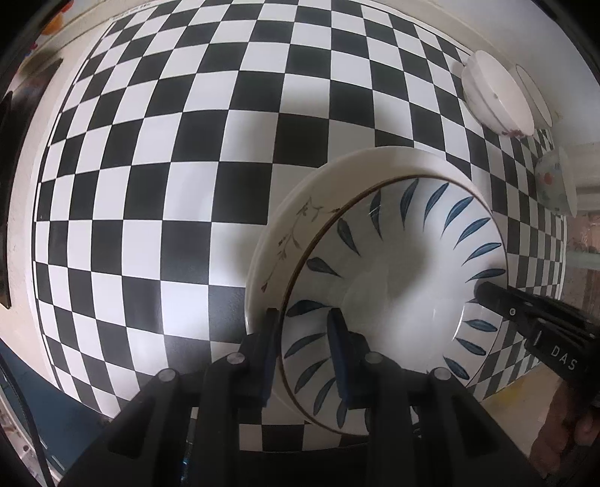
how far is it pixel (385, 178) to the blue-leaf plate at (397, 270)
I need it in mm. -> 90 mm
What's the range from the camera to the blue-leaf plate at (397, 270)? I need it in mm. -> 184 mm
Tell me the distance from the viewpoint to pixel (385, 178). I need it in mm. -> 124 mm
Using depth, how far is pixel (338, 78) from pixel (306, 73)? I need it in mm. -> 33 mm
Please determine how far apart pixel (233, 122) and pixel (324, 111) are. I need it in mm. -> 84 mm
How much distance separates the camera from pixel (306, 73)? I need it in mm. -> 183 mm
